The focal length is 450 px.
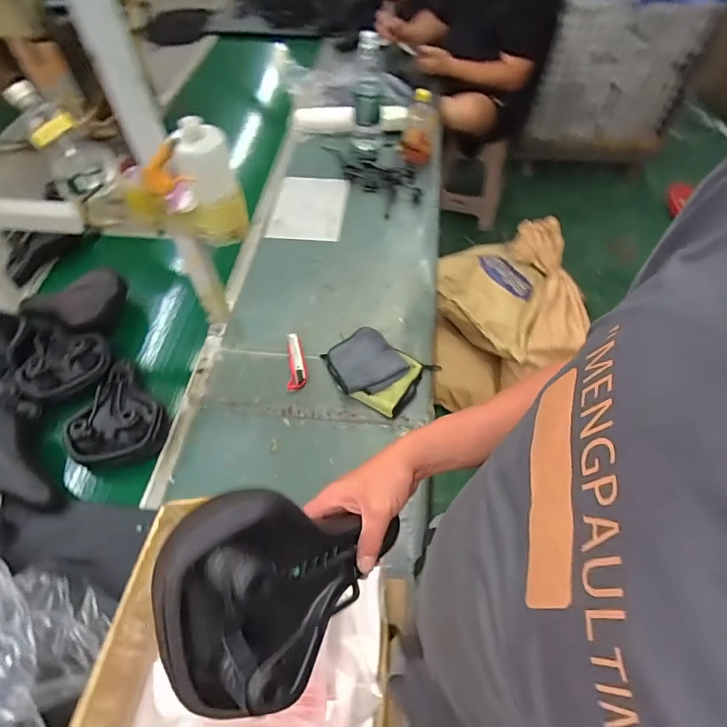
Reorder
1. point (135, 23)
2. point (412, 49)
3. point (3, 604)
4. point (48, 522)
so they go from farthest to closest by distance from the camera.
point (412, 49) > point (135, 23) > point (48, 522) > point (3, 604)

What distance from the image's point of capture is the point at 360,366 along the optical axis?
39.45 inches

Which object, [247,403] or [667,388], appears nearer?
[667,388]

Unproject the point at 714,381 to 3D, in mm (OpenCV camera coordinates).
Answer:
(159, 8, 207)

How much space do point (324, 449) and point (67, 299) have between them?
73.3 centimetres

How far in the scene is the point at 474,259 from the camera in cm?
159.5

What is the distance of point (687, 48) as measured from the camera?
1.943 metres

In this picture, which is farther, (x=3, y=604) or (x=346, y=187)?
(x=346, y=187)

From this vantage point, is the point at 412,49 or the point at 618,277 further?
the point at 618,277

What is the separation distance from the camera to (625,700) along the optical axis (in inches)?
7.67

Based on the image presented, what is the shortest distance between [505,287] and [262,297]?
86.7 centimetres

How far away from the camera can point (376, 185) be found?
1.429 metres

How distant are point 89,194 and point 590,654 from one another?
946 millimetres

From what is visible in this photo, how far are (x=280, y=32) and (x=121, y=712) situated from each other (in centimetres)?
273.1

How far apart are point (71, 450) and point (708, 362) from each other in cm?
97.8

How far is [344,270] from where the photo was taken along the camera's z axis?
1.215 meters

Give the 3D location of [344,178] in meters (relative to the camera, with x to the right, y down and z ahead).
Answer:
(-0.062, -0.590, 1.451)

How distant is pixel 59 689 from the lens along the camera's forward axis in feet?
1.887

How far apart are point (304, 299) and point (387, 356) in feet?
0.944

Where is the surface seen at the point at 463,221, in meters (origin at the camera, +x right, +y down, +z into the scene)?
(0.516, -0.737, 2.355)

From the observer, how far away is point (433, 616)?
37.3 centimetres

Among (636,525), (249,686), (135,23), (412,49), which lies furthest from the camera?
(412,49)

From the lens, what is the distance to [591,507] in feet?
0.799
